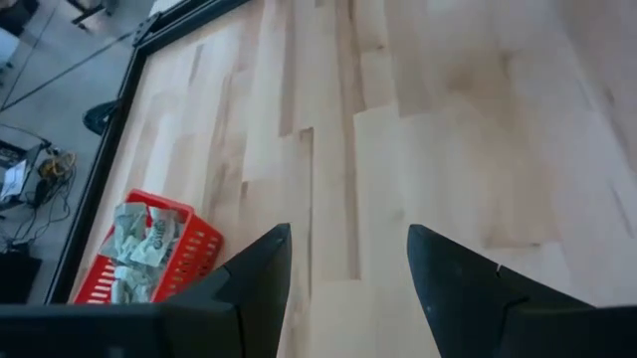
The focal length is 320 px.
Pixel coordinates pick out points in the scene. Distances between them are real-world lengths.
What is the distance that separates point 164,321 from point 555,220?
234mm

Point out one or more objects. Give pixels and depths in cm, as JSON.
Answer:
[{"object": "red basket", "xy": [189, 254], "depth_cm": 28.6}]

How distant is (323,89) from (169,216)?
20.2 cm

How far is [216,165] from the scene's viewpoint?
1.242ft

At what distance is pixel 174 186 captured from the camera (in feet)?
1.32

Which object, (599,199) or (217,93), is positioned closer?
(599,199)

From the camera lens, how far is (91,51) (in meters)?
3.18

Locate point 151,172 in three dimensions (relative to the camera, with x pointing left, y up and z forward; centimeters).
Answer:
(23.1, 1.3, 43.7)

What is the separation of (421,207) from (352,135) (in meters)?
0.10

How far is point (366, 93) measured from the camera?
1.032ft

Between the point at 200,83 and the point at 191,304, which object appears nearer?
the point at 191,304

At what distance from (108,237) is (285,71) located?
0.26 m

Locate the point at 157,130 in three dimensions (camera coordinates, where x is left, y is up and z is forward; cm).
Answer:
(24.1, 7.6, 47.3)

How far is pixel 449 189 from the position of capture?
24.1 centimetres

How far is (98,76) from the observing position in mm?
2879

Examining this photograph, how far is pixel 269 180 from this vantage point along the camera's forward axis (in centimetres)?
32.9

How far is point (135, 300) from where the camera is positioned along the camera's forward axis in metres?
0.29

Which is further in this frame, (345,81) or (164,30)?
(164,30)
